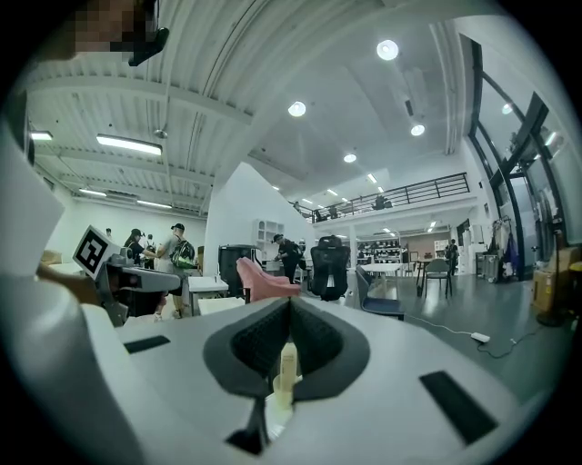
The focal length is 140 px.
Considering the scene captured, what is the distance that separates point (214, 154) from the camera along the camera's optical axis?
2033mm

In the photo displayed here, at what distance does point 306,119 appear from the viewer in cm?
394.7

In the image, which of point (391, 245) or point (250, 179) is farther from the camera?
point (391, 245)

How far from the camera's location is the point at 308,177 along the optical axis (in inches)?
290.63

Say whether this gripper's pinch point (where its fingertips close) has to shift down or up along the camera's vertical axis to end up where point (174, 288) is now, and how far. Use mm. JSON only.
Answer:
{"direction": "down", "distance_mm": 42}

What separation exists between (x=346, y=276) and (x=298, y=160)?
233.20 inches

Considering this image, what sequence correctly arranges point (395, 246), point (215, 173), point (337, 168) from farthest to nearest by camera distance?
point (337, 168), point (395, 246), point (215, 173)

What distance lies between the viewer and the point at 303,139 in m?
4.880

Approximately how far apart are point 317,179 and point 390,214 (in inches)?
168.47

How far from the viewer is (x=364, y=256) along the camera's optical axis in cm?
523.2

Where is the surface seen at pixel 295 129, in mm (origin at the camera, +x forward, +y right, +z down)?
(4387, 167, -3698)

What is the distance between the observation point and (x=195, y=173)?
2.462 m

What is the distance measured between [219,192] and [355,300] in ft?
9.613

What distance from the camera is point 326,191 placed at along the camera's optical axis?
325.48 inches

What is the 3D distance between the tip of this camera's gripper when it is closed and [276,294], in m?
1.328

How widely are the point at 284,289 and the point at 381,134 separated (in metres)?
6.214

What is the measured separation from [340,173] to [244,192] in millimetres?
5301

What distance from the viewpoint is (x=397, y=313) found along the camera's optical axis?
0.872 m

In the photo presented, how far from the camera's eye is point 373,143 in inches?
181.27

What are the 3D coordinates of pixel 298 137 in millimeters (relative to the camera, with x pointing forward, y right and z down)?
(4798, 321, -3632)

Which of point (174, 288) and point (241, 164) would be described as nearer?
point (174, 288)

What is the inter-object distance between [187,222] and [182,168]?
2.597 metres

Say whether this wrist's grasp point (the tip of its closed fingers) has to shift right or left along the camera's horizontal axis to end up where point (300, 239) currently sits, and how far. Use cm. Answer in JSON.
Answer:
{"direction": "right", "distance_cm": 35.8}

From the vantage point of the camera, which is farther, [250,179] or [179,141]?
[250,179]

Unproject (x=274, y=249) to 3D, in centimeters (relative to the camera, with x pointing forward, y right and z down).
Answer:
(388.3, -46.8, 55.6)

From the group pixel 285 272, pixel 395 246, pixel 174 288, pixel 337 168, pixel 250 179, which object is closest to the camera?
pixel 174 288

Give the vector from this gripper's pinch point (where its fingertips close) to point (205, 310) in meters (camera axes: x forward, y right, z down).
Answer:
(0.744, -0.637, 0.553)
